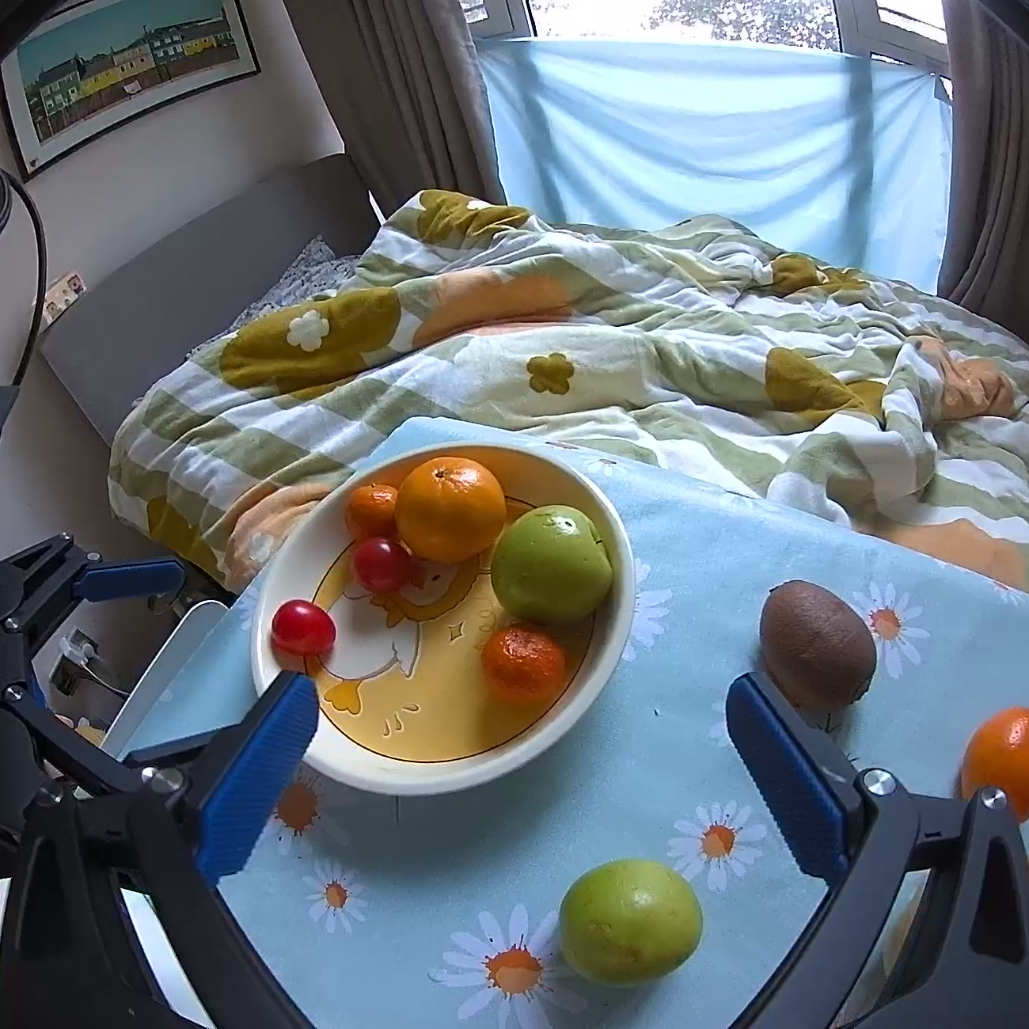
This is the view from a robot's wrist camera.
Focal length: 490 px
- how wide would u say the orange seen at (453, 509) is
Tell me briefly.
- Probably around 58 millimetres.
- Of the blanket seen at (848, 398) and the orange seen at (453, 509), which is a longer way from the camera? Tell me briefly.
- The blanket sits farther back.
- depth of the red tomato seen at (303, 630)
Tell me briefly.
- I'd estimate 230 millimetres.
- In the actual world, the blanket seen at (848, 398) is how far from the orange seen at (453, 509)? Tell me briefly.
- Roughly 548 millimetres in a straight line.
